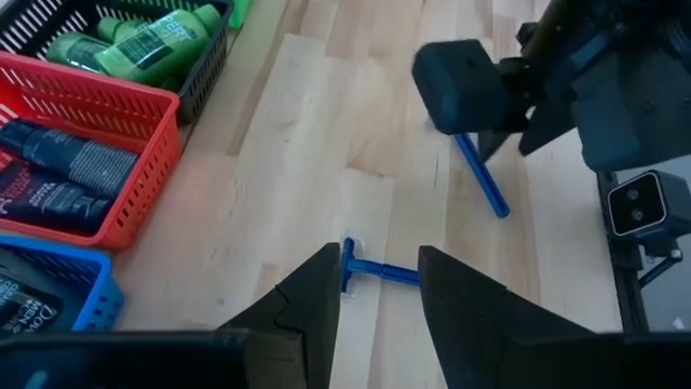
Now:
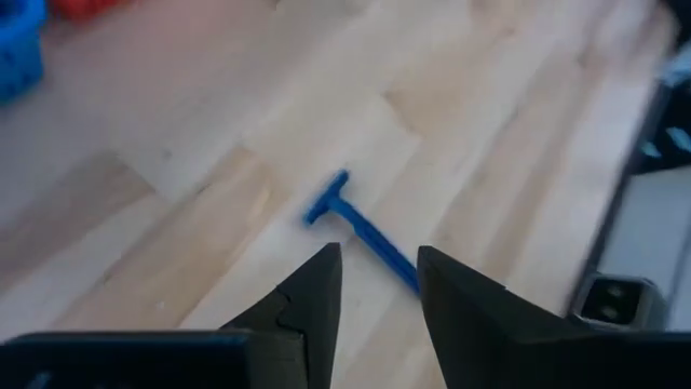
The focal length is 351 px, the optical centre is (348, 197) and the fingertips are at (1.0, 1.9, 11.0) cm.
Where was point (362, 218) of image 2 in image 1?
[379, 264]
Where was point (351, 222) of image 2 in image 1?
[374, 272]
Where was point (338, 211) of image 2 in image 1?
[359, 270]
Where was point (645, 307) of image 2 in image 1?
[666, 196]
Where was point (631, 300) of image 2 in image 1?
[651, 196]
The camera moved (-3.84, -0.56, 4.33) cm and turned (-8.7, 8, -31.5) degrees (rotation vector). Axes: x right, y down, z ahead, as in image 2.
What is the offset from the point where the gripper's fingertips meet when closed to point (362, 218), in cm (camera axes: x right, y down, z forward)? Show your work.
Same point in image 1: (379, 264)
Lens distortion: small
Corrected for the turn = (379, 264) rotated by (8.7, -8, 31.5) degrees = (307, 206)
Parallax in x = 307 − 362 = -55 px
Pixels from centre = 307 − 348 = -41 px
Depth = (focal length × move right − pixels from centre × move ahead) / parallax = (351 × (-3.84) − (-41) × 4.33) / (-55) = (-1347.84 − (-177.53)) / (-55) = -1170.31 / (-55) = 21.3 cm
Right of the camera = (x − centre x) × depth / focal length = (362 − 348) × 21.3 / 351 = 0.8 cm
Down from the camera = (y − centre y) × depth / focal length = (218 − 197) × 21.3 / 351 = 1.3 cm
From the fingertips = (right, down, depth) − fingertips = (0.8, 1.3, 21.3) − (1.0, 1.9, 11.0) = (-0.2, -0.6, 10.3) cm
Between the fingers? no
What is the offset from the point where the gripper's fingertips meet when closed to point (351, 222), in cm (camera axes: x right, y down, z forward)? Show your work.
Same point in image 1: (374, 272)
Lens distortion: small
Corrected for the turn = (374, 272) rotated by (8.7, -8, 31.5) degrees = (299, 210)
Parallax in x = 299 − 351 = -52 px
Pixels from centre = 299 − 348 = -49 px
Depth = (focal length × move right − pixels from centre × move ahead) / parallax = (351 × (-3.84) − (-49) × 4.33) / (-52) = (-1347.84 − (-212.17)) / (-52) = -1135.67 / (-52) = 21.8 cm
Right of the camera = (x − centre x) × depth / focal length = (351 − 348) × 21.8 / 351 = 0.2 cm
Down from the camera = (y − centre y) × depth / focal length = (222 − 197) × 21.8 / 351 = 1.6 cm
From the fingertips = (right, down, depth) − fingertips = (0.2, 1.6, 21.8) − (1.0, 1.9, 11.0) = (-0.8, -0.3, 10.8) cm
Between the fingers? no
